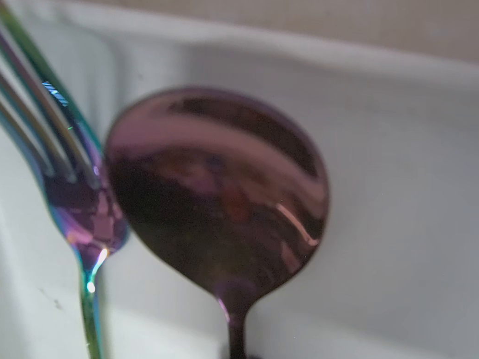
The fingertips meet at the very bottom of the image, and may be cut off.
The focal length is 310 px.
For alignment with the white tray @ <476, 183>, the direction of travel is right.
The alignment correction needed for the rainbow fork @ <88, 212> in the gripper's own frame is 4 cm to the left and 5 cm up.
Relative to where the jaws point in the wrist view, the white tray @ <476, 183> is 6 cm up.
